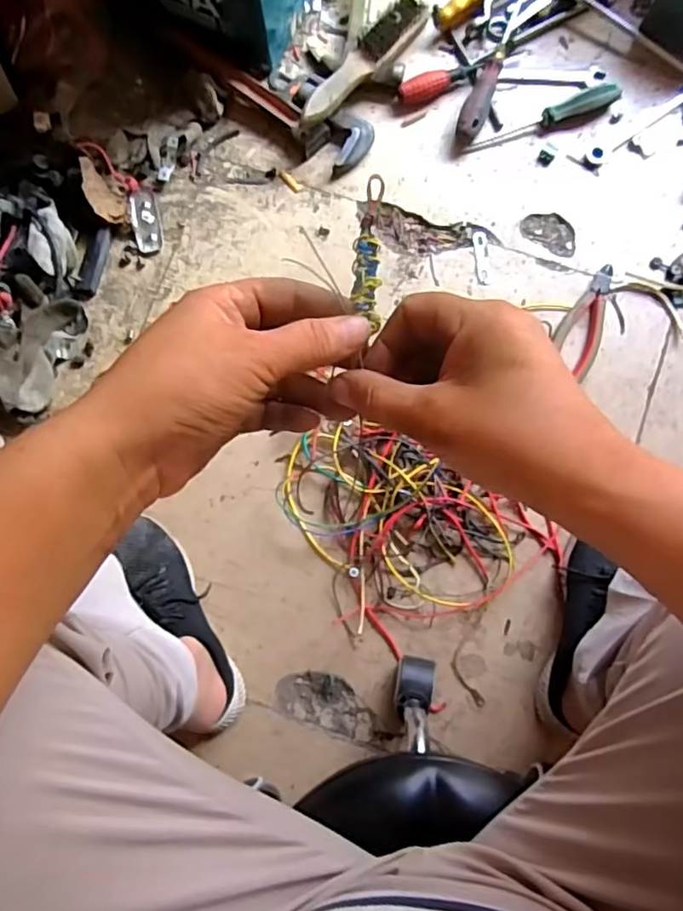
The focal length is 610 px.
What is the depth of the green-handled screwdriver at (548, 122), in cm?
74.2
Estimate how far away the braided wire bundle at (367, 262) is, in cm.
27.8
